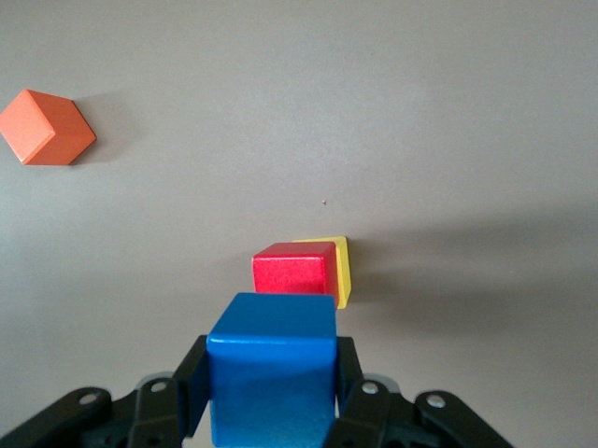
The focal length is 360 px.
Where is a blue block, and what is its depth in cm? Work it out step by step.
Location: (272, 367)
Edge pixels: (209, 370), (334, 370)
Size in the image = 334 - 209 = 125 px
Real size: about 4.8 cm
Distance = focal length * real size / size in the image = 360 * 4.8 / 125 = 13.8 cm
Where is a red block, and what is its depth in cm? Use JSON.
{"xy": [292, 269], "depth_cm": 22.2}
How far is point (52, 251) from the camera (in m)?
0.40
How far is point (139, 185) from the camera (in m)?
0.36
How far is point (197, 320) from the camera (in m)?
0.37
